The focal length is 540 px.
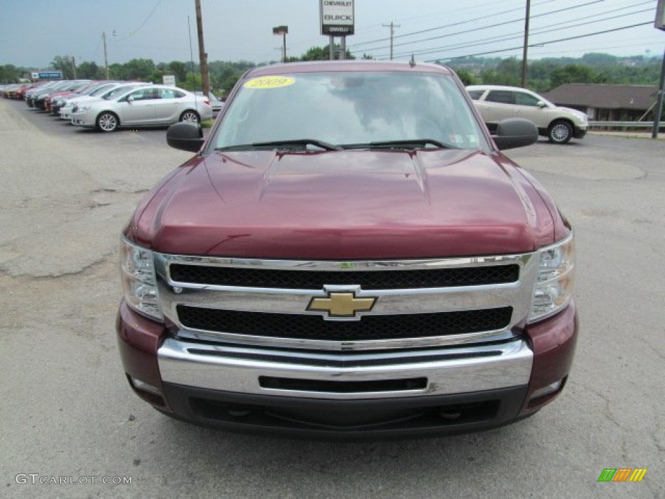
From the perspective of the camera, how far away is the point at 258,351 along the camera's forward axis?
2.14 meters

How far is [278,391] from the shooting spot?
2.09 metres

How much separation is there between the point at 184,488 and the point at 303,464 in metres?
0.54

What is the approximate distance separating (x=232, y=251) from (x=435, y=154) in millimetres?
1457

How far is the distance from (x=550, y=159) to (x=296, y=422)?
1215cm

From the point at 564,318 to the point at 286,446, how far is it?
4.73ft

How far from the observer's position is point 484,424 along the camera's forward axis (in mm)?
2203

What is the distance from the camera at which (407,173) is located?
2.56 meters

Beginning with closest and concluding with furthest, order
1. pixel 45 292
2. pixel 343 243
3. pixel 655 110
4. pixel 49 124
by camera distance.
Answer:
pixel 343 243, pixel 45 292, pixel 655 110, pixel 49 124

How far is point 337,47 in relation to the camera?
4384 centimetres

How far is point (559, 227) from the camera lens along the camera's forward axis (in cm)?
226

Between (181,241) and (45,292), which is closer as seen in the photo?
(181,241)

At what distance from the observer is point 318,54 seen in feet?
227

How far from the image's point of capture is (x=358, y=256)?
1.99 m

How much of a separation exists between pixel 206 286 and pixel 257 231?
12.0 inches

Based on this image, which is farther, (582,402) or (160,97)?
(160,97)

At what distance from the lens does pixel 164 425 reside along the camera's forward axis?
2850mm

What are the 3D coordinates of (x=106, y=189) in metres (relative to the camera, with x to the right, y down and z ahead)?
(-3.75, -1.00, 8.91)

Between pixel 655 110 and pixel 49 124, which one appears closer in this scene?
pixel 655 110

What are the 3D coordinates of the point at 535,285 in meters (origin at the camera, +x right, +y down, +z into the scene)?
(0.81, 0.14, 2.15)

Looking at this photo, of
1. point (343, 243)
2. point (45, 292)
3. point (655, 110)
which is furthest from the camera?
point (655, 110)

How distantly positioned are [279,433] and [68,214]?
20.4ft

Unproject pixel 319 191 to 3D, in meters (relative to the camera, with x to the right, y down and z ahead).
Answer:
(-0.06, -0.25, 2.31)
